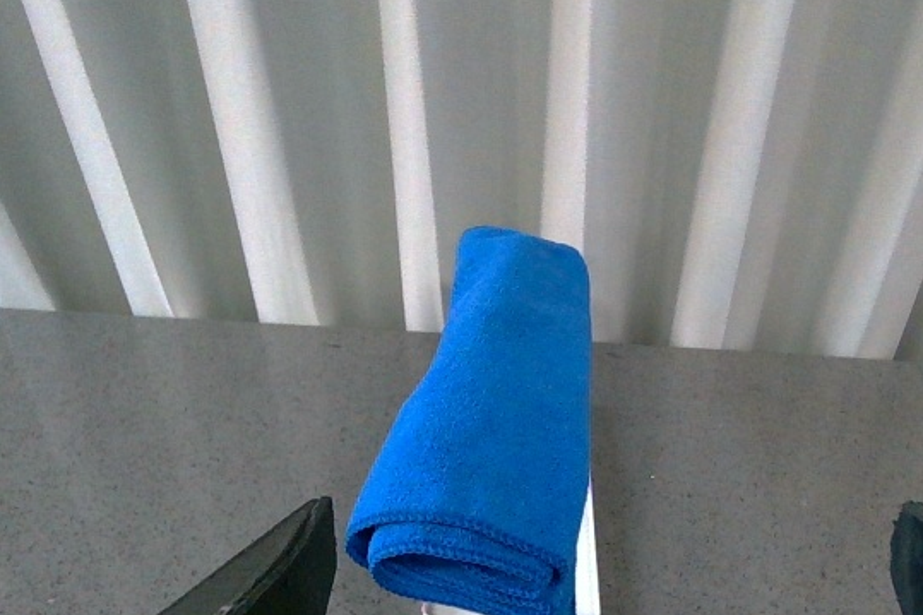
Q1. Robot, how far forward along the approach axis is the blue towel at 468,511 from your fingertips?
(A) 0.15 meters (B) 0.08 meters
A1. A

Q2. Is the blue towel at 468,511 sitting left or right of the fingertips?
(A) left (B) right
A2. A

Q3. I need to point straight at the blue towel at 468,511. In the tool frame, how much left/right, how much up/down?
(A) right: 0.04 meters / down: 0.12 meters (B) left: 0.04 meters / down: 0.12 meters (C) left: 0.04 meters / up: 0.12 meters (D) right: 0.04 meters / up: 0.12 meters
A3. B

